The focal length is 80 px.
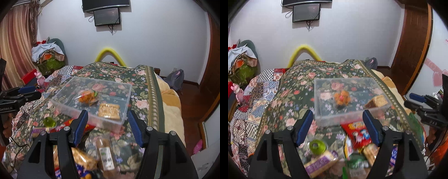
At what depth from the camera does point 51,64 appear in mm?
1259

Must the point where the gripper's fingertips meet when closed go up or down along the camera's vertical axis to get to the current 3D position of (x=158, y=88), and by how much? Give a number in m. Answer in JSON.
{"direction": "up", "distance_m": 0.052}

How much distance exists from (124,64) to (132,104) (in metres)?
1.221

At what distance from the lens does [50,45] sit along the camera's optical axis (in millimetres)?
1176

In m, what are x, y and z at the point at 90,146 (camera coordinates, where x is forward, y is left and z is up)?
(0.196, 0.047, -0.154)

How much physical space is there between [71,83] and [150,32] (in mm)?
1325

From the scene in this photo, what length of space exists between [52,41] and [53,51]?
0.332 m

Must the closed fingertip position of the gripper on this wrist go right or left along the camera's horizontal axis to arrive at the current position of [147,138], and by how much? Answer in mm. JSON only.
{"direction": "right", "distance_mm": 34}

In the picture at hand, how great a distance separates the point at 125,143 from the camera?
0.656ft

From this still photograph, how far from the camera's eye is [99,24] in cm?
98.7

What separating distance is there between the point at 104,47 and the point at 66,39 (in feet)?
2.631

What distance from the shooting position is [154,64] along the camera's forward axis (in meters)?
1.272

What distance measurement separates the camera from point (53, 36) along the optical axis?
1.257 metres

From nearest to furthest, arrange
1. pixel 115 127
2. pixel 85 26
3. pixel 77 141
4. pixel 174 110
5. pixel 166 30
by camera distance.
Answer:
pixel 77 141 < pixel 115 127 < pixel 174 110 < pixel 166 30 < pixel 85 26

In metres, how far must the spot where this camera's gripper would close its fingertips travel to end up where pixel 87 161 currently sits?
0.126

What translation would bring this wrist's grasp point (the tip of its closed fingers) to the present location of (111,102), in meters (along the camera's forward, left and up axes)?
(0.199, -0.014, -0.006)

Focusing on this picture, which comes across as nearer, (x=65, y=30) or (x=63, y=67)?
(x=63, y=67)

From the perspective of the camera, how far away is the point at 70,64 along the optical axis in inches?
64.72

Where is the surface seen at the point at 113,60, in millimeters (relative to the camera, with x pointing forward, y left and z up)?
(1401, -113, 543)

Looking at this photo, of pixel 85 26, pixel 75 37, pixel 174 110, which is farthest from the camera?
pixel 75 37

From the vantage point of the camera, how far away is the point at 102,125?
0.223 m

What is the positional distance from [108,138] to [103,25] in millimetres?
1431

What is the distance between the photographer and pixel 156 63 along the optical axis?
48.96 inches

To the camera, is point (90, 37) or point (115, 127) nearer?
point (115, 127)

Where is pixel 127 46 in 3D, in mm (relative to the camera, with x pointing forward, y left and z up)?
(1200, -320, 718)

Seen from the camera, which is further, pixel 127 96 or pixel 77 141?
pixel 127 96

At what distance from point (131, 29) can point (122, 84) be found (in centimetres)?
118.7
